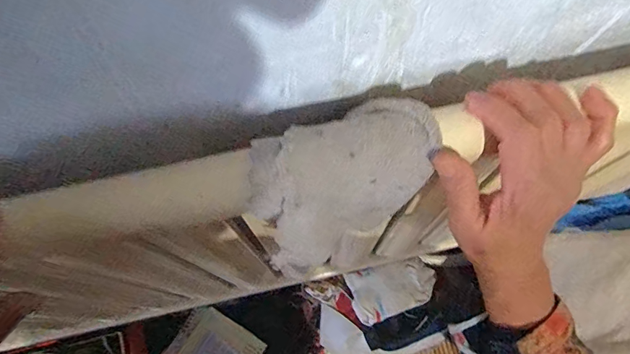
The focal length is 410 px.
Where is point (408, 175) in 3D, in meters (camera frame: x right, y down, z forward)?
(0.062, -0.001, 0.269)

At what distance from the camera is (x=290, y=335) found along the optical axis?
0.889 m

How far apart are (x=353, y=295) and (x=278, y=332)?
19.8 cm

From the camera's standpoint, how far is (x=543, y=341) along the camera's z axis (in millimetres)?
292

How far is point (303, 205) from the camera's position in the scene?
0.271 m

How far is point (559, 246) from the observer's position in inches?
25.08

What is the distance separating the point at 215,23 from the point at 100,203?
0.466 feet

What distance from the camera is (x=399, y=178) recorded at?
0.888 feet

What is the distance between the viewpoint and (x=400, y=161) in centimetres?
26.0

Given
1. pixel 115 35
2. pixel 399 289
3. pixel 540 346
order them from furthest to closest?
pixel 399 289
pixel 540 346
pixel 115 35

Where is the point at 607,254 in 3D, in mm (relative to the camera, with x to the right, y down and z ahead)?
(423, 112, 591)

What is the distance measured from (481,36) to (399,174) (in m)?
0.111

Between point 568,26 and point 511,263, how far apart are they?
173mm

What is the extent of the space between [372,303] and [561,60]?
0.585 metres

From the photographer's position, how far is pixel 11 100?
10.10 inches

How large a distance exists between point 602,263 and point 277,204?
0.559 m

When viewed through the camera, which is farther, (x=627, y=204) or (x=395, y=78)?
(x=627, y=204)

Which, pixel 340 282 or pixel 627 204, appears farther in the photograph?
pixel 340 282

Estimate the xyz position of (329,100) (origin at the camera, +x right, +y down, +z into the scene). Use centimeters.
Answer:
(1.1, -5.8, 31.0)

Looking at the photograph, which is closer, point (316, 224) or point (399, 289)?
point (316, 224)

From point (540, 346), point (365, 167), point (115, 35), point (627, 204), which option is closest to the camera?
point (115, 35)

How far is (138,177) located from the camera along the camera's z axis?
0.891 ft

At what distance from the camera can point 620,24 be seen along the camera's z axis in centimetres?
29.9
